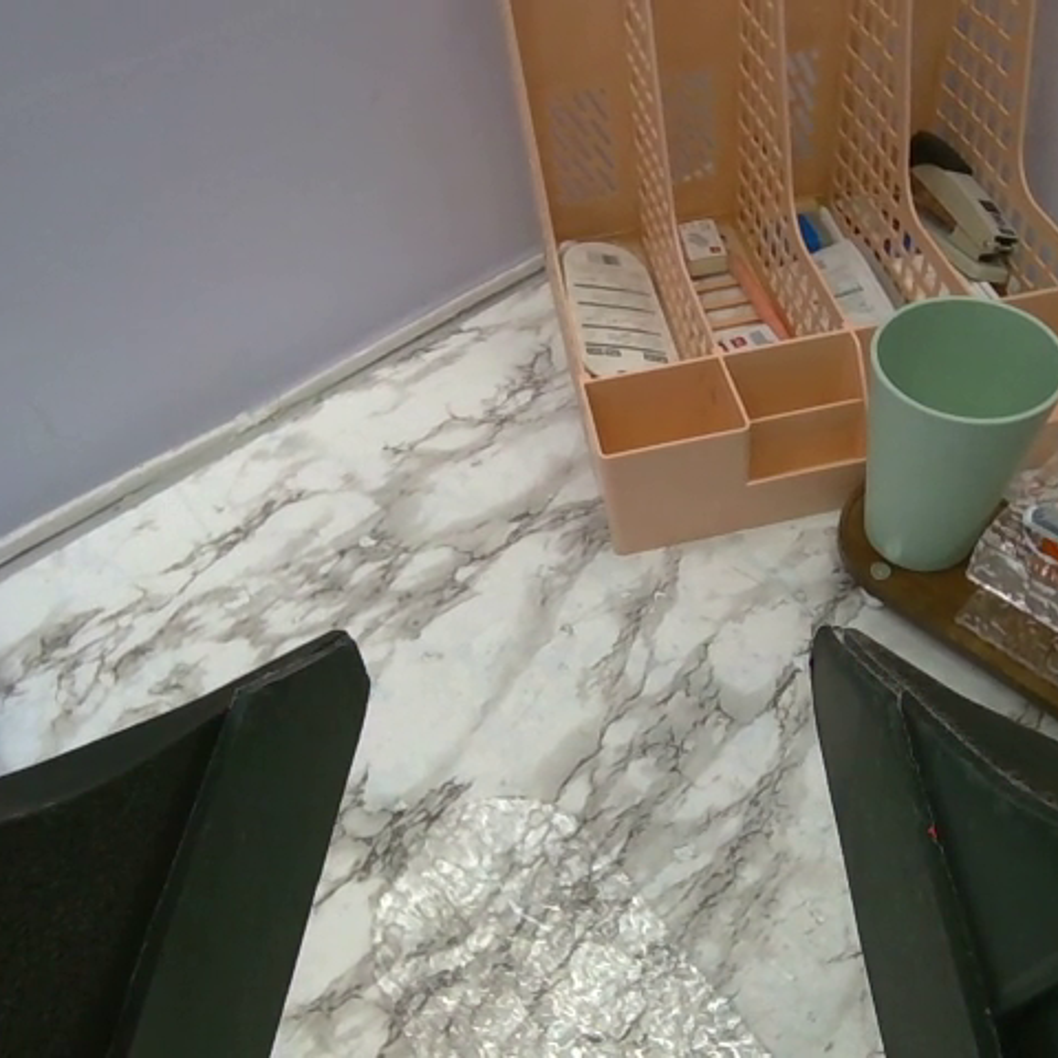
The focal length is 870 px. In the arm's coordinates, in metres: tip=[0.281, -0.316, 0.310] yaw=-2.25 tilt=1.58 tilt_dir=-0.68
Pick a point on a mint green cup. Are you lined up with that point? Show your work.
Mint green cup: pixel (968, 373)
Spot straight below the gripper: (663, 1021)
Offset right in the picture ≈ 0.170 m
Offset up in the picture ≈ 0.263 m
Picture right, in the arm's axes = (cos(yaw), sin(yaw)) = (cos(-2.25), sin(-2.25)) = (-0.628, -0.778)
Picture up, in the arm's axes = (-sin(yaw), cos(yaw)) = (0.778, -0.628)
Move = offset right · picture right + offset up · picture up = 0.170 · (-0.628, -0.778) + 0.263 · (0.778, -0.628) = (0.098, -0.297) m
Target = tip + move = (0.281, -0.316) + (0.098, -0.297) = (0.379, -0.613) m
Distance to move = √(0.098² + (-0.297)²) = 0.313 m
Lined up (within 0.02 m)? 0.313 ≥ 0.02, so no
